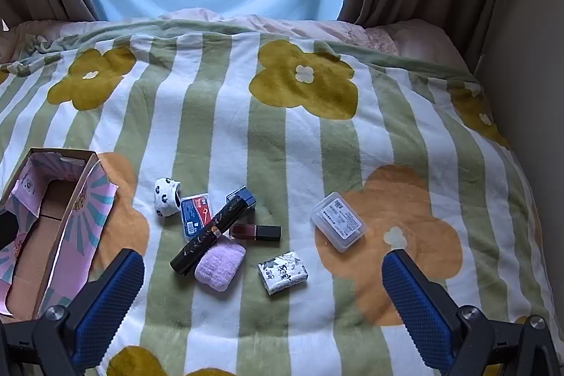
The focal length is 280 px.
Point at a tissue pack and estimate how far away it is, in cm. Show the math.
Pixel: (283, 271)
Opposite edges: (262, 280), (303, 264)
Apparent span = √((303 - 262)² + (280 - 264)²) = 44 px
Actual span ≈ 6.3 cm
Distance = focal length × actual span / apparent span = 280 × 6.3 / 44 = 40.1 cm
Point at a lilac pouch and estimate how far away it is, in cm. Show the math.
Pixel: (219, 264)
Opposite edges: (204, 253), (236, 272)
Apparent span = √((236 - 204)² + (272 - 253)²) = 37 px
Actual span ≈ 5.2 cm
Distance = focal length × actual span / apparent span = 280 × 5.2 / 37 = 39.4 cm
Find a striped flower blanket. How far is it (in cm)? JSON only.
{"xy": [289, 133], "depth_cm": 50.6}
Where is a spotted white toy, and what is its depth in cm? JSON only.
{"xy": [167, 198], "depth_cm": 42.9}
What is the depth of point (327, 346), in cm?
31.8
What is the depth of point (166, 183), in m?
0.448
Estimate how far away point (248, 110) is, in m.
0.526
